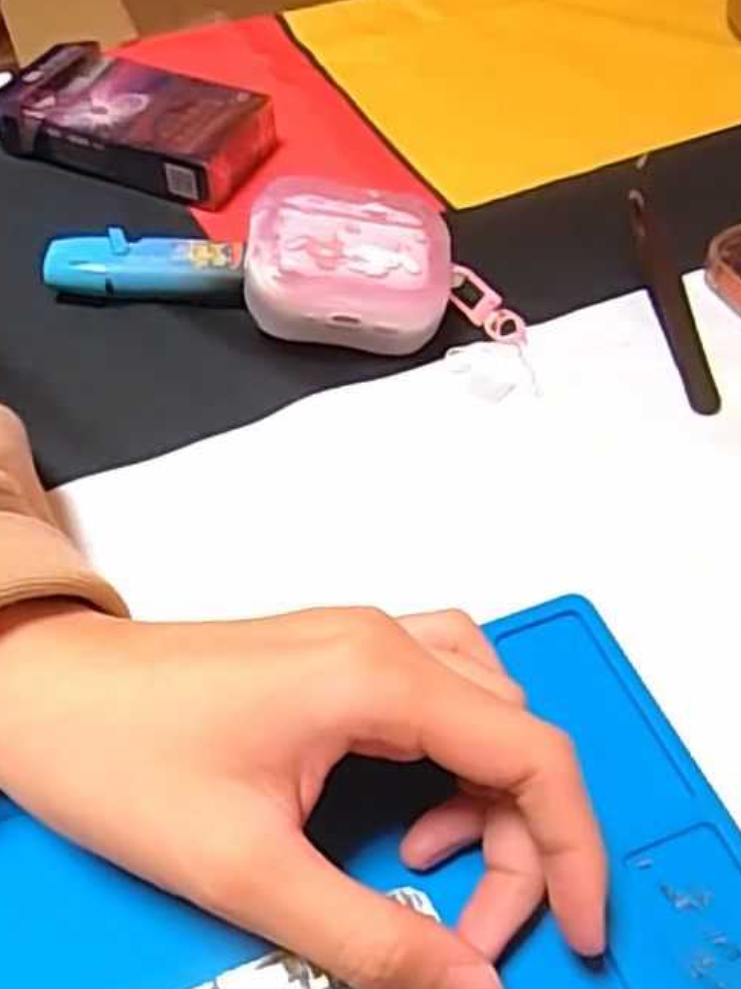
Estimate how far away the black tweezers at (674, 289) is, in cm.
33.7
